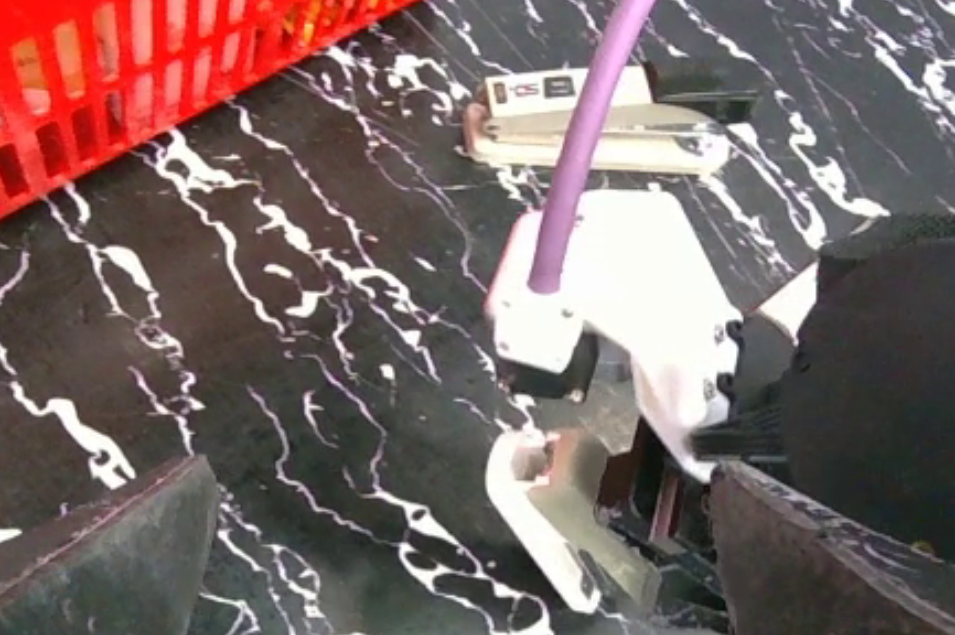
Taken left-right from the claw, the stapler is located 4.1 inches to the right.
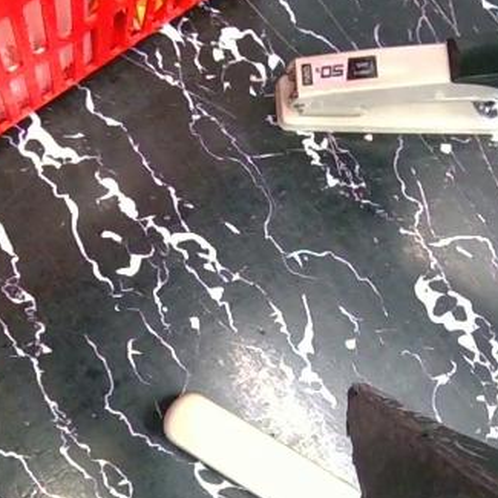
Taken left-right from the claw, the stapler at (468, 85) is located 6.1 inches to the right.
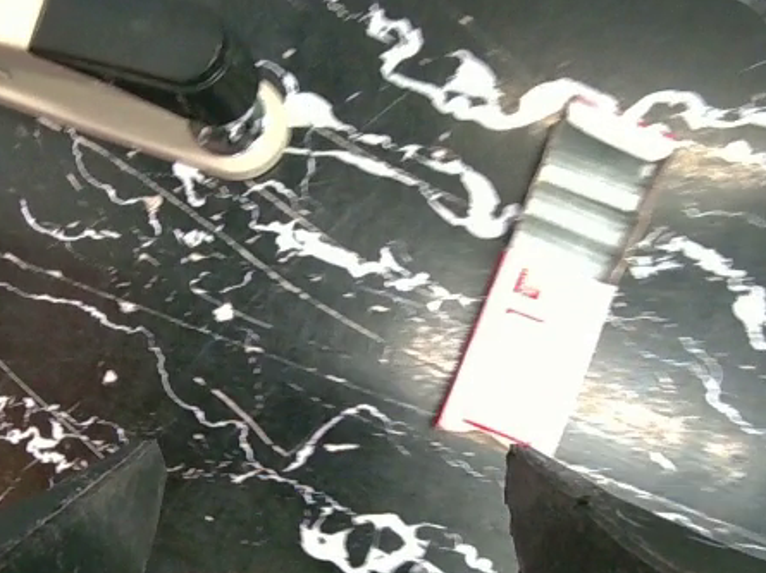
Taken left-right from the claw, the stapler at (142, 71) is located 2.2 inches to the left.
